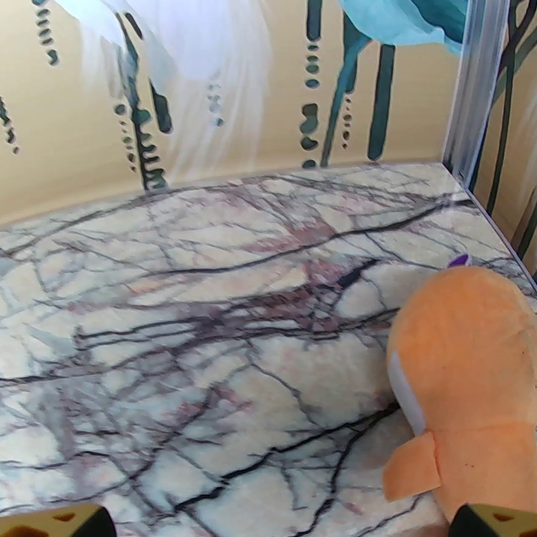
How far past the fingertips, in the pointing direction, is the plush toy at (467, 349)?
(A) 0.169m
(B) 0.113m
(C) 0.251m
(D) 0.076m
(B)
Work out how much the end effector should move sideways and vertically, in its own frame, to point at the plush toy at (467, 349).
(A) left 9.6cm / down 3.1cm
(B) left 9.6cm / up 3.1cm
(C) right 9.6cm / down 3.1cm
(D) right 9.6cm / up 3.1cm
(C)
